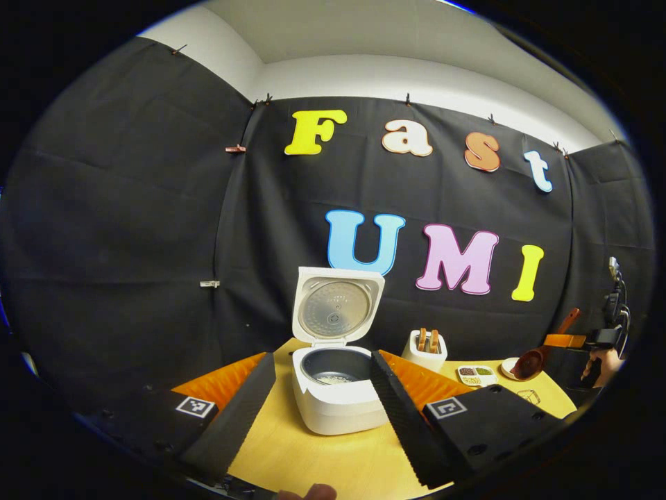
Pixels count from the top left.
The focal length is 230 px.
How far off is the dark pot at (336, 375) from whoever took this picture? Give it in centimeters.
54.3cm
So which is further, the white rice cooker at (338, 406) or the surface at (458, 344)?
The surface at (458, 344)
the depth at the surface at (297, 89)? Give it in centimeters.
98.1cm
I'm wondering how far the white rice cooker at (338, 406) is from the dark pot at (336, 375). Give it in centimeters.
27.2cm
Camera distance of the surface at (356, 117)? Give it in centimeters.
90.6cm
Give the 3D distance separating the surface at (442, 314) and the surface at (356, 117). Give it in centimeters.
109.0cm
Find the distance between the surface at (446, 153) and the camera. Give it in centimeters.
82.3cm
